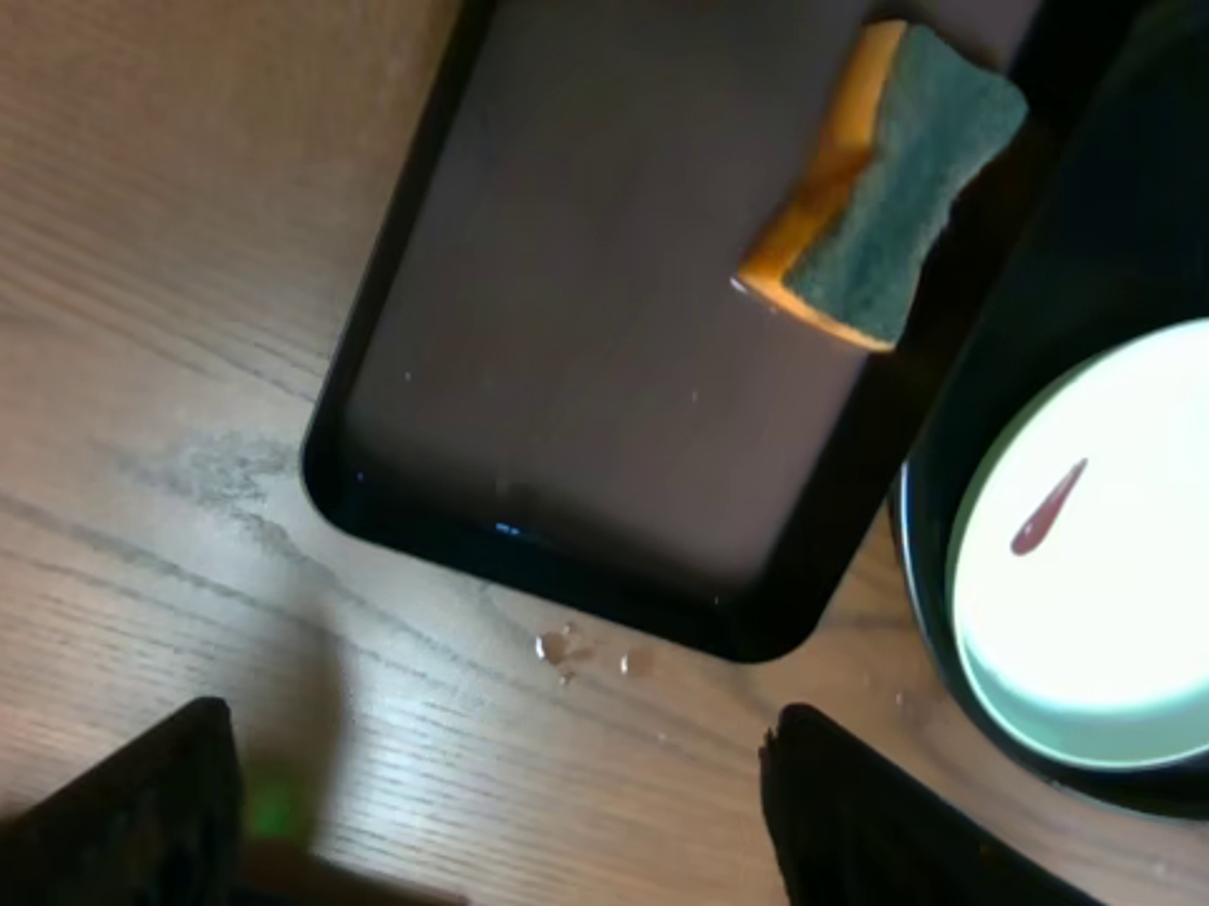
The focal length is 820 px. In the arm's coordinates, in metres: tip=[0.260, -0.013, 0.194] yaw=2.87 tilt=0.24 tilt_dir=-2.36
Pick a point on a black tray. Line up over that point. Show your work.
Black tray: at (1159, 247)
Going straight down, the gripper lands at: (432, 410)
Error right in the picture ≈ 0.271 m
Error up in the picture ≈ 0.061 m
Picture right, in the arm's axes = (cos(yaw), sin(yaw)) = (cos(2.87), sin(2.87)) = (-0.963, 0.268)
Picture up, in the arm's axes = (-sin(yaw), cos(yaw)) = (-0.268, -0.963)
Move = error right × picture right + error up × picture up = 0.271 × (-0.963, 0.268) + 0.061 × (-0.268, -0.963) = (-0.277, 0.014) m
Target = tip + move = (0.260, -0.013) + (-0.277, 0.014) = (-0.017, 0.001) m
Distance to move = √((-0.277)² + 0.014²) = 0.277 m
Lined up before moving (within 0.02 m)? 0.277 ≥ 0.02, so no
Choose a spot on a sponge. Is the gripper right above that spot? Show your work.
Sponge: at (925, 117)
Going straight down, the gripper lands at: (432, 410)
Error right in the picture ≈ 0.152 m
Error up in the picture ≈ 0.098 m
Picture right, in the arm's axes = (cos(yaw), sin(yaw)) = (cos(2.87), sin(2.87)) = (-0.963, 0.268)
Picture up, in the arm's axes = (-sin(yaw), cos(yaw)) = (-0.268, -0.963)
Move = error right × picture right + error up × picture up = 0.152 × (-0.963, 0.268) + 0.098 × (-0.268, -0.963) = (-0.173, -0.054) m
Target = tip + move = (0.260, -0.013) + (-0.173, -0.054) = (0.087, -0.067) m
Distance to move = √((-0.173)² + (-0.054)²) = 0.181 m
Lined up (within 0.02 m)? 0.181 ≥ 0.02, so no
